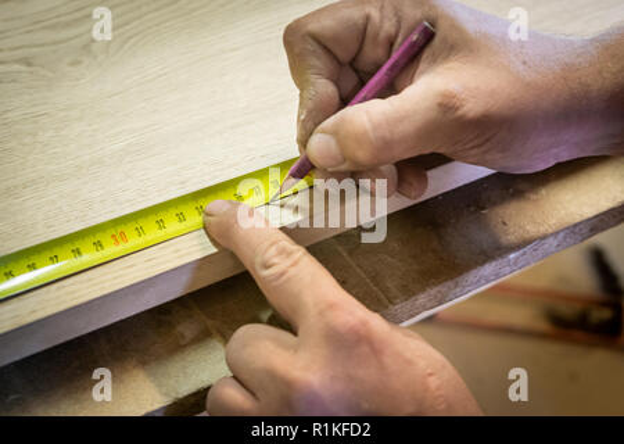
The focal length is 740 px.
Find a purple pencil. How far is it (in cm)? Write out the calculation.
Location: (369, 92)
Opposite edges: (271, 200), (430, 25)
Size in pixels = sqrt((430 - 271)**2 + (200 - 25)**2) = 236 px
Real size ~ 10.0 cm
Depth = focal length * real size / size in pixels = 740 * 10.0 / 236 = 31.4 cm
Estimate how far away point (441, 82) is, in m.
0.29
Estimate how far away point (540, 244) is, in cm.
34.6
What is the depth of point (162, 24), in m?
0.39
